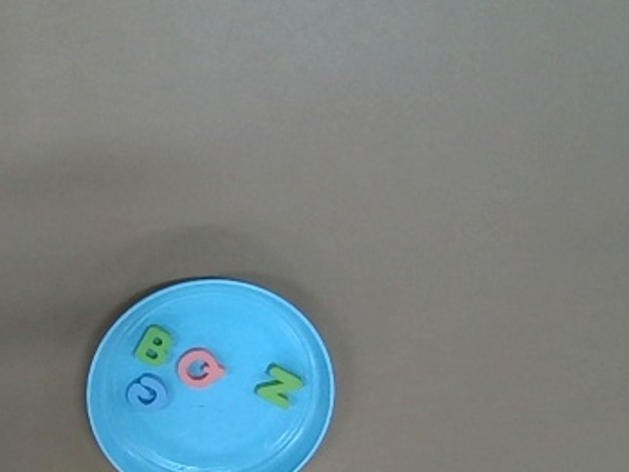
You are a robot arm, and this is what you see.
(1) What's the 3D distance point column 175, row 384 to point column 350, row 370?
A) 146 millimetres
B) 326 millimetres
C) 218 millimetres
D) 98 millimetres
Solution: A)
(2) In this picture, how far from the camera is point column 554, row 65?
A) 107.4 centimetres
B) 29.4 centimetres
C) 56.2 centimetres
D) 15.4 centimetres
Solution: C)
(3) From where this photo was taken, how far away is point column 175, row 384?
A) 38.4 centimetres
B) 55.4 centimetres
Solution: B)
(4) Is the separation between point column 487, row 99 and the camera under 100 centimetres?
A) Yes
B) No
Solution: A)
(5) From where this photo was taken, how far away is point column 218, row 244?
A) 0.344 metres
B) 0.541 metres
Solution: B)
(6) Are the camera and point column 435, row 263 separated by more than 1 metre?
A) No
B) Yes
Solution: A)
